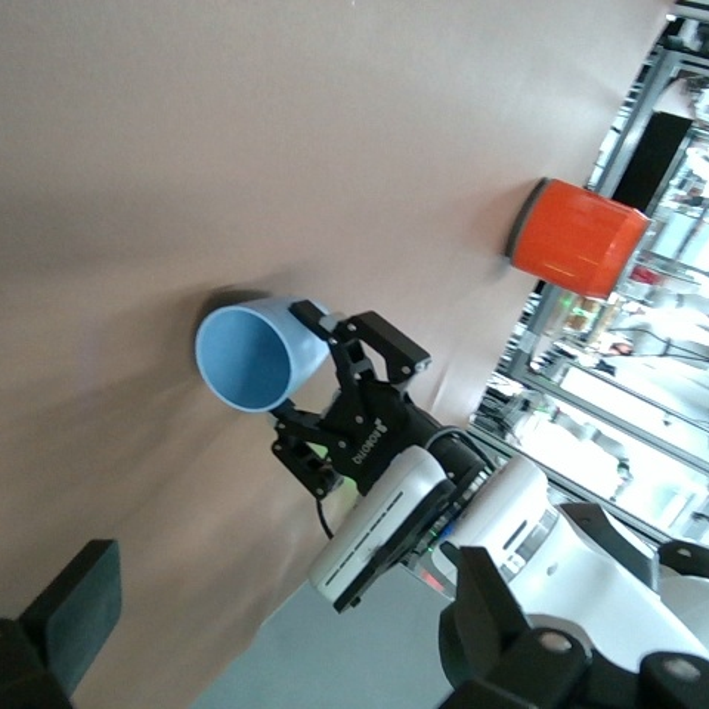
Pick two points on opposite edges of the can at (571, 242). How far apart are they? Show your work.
True span ≈ 17.4 cm
Opposite edges: (553, 283), (594, 194)
Span in the image = √((594 − 553)² + (283 − 194)²) = 98 px
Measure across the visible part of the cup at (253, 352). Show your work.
True span ≈ 8.7 cm
Opposite edges: (207, 383), (301, 322)
Span in the image = √((301 − 207)² + (383 − 322)²) = 112 px
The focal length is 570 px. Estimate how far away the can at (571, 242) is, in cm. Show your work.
Distance = focal length × true span ÷ span in the image = 570 × 17.4 ÷ 98 = 101.2 cm
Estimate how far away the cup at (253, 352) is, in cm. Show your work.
Distance = focal length × true span ÷ span in the image = 570 × 8.7 ÷ 112 = 44.3 cm
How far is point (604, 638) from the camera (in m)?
0.388
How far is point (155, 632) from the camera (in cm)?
61.8
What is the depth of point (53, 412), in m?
0.349
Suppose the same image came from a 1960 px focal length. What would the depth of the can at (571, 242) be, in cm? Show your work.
Distance = focal length × true span ÷ span in the image = 1960 × 17.4 ÷ 98 = 348.0 cm
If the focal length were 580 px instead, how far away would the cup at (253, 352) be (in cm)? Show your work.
Distance = focal length × true span ÷ span in the image = 580 × 8.7 ÷ 112 = 45.1 cm
